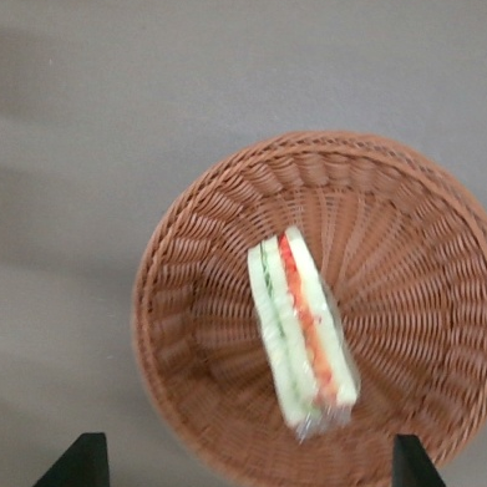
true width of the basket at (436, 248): 287 millimetres
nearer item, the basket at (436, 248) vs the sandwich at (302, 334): the sandwich
